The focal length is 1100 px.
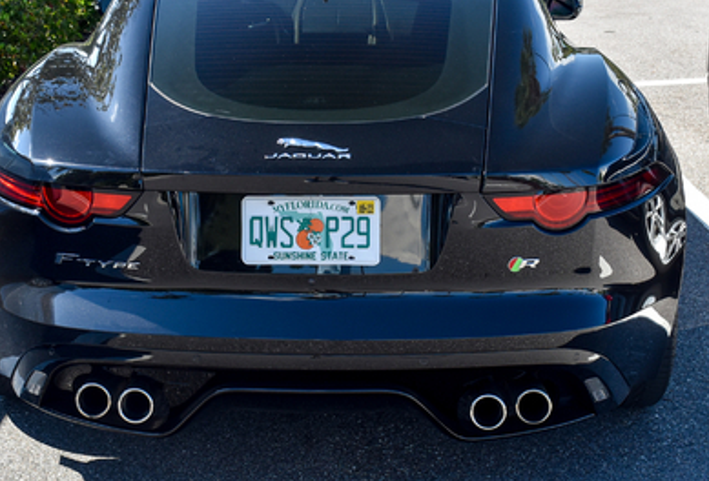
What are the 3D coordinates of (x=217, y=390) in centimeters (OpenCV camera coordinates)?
(-35, 38, 279)

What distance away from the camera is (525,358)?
2.80 metres

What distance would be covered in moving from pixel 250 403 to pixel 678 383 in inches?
65.6

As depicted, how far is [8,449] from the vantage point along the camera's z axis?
3.37 meters

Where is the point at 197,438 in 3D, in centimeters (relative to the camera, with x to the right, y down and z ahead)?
(-49, 62, 346)

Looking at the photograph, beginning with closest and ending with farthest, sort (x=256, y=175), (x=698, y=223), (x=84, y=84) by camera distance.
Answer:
(x=256, y=175)
(x=84, y=84)
(x=698, y=223)

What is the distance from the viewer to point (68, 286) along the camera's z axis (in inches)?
112

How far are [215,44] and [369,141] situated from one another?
67cm

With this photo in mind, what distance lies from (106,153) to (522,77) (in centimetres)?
117

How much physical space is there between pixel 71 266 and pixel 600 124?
147cm

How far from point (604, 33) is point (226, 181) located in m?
9.03

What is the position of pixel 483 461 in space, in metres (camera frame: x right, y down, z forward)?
(0.39, 0.66, 3.35)

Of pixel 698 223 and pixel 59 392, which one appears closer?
pixel 59 392

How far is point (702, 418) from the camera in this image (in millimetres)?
3547

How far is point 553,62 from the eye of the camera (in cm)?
329

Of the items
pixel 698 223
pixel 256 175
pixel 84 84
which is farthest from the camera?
pixel 698 223

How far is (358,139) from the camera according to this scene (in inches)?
110

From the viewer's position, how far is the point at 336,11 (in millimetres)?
3304

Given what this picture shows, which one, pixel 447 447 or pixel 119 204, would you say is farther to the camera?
pixel 447 447

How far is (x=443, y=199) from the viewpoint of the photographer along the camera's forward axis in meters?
2.75

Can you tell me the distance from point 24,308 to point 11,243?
176 millimetres

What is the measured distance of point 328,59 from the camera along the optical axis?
313 centimetres
